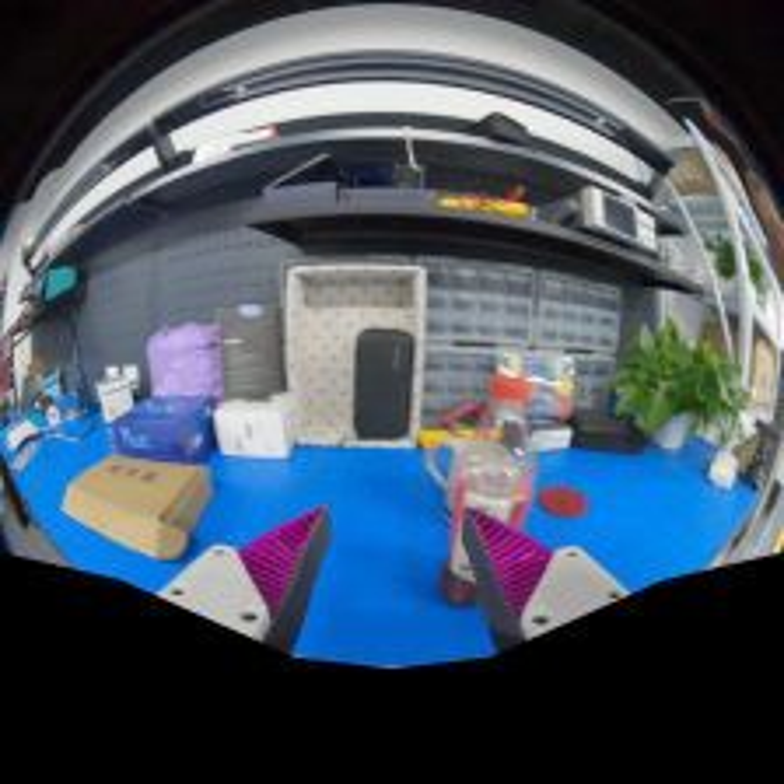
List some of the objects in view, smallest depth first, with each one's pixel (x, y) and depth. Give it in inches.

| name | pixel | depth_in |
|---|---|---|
| plastic bottle | [495, 470] | 8.1 |
| red round coaster | [565, 502] | 16.1 |
| blue box | [176, 428] | 16.2 |
| white box | [246, 428] | 20.6 |
| black case | [593, 428] | 21.5 |
| purple plastic bag | [180, 362] | 21.6 |
| dark gray box | [250, 337] | 22.2 |
| black case | [383, 383] | 22.4 |
| white box | [547, 439] | 22.6 |
| beige fabric storage bin | [327, 306] | 23.5 |

